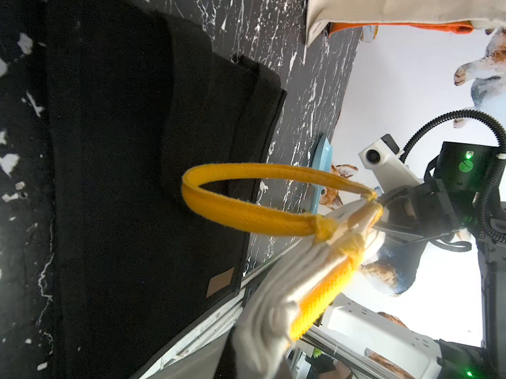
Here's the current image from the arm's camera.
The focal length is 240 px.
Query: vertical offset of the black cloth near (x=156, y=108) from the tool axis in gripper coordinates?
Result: 6.9cm up
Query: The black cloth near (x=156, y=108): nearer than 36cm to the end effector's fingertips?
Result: yes
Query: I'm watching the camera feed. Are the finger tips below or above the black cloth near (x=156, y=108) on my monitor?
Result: below
